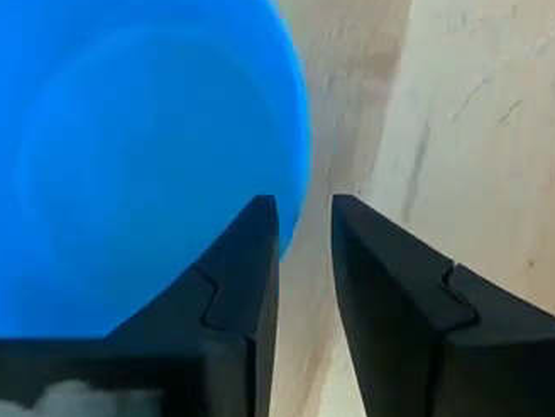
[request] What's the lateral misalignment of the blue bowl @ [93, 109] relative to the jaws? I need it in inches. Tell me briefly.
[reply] 2.3 inches to the left, more or less.
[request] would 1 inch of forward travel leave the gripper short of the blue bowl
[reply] yes
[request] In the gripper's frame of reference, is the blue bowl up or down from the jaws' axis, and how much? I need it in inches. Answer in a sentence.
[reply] You need 0.3 inches up.
